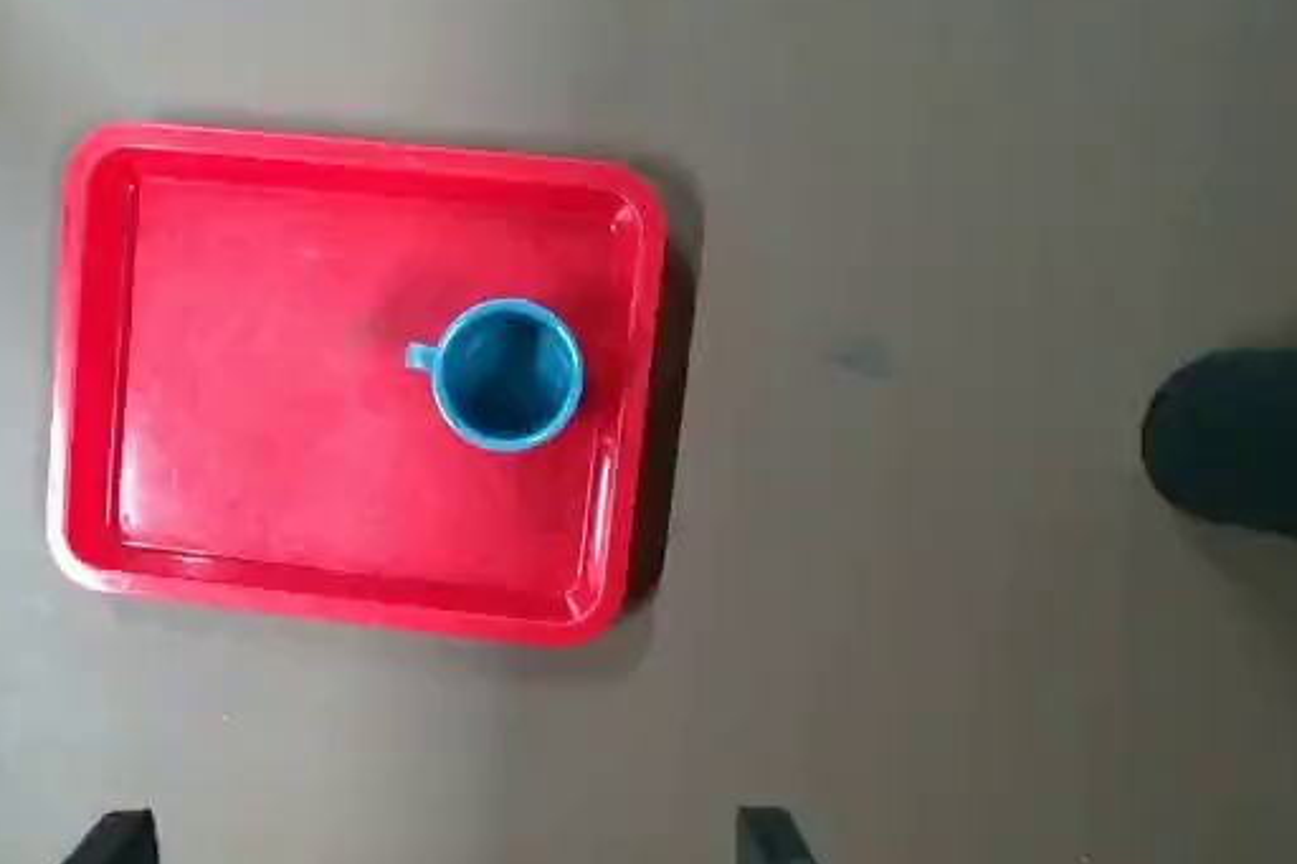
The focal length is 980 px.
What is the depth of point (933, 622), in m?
0.563
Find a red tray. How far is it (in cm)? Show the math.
Pixel: (257, 457)
Endpoints: (57, 357), (645, 408)
Apparent span = sqrt((645 - 57)^2 + (408 - 357)^2) = 590 px
Physical span: about 33.1 cm
Depth = focal length * physical span / apparent span = 980 * 33.1 / 590 = 55.0 cm
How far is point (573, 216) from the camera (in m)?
0.551
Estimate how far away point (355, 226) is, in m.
0.561
